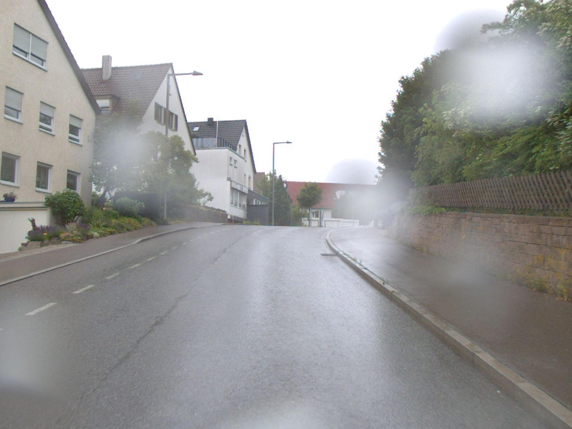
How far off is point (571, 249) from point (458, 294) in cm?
181

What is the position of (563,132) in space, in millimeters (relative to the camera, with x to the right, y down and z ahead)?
(5000, -1403, 11493)

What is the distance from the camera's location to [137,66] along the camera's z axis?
1904 inches

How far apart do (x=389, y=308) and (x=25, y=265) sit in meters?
8.57

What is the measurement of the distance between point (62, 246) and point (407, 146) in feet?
76.1

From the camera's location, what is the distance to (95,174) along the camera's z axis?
1234 inches

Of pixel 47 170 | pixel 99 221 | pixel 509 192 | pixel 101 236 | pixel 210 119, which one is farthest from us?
pixel 210 119

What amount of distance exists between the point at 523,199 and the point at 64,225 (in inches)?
739

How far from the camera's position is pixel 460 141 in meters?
18.3

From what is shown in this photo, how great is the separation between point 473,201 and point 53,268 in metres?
9.51

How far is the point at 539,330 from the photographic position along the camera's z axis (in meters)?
7.32

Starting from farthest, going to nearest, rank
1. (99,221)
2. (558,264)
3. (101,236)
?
(99,221) > (101,236) > (558,264)

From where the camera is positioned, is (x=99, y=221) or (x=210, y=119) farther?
(x=210, y=119)

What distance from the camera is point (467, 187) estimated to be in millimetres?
15227

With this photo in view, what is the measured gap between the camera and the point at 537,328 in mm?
7494

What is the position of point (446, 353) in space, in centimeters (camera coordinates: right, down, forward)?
(176, 145, 702)

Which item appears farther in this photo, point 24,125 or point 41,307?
point 24,125

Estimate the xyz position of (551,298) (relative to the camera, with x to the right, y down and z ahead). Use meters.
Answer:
(4.02, 1.22, 9.73)

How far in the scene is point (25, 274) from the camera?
12.5 meters

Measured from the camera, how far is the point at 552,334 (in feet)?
23.3

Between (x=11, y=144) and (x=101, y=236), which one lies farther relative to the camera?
(x=11, y=144)

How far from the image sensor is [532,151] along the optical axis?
12.8 m

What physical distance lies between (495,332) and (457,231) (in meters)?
8.43
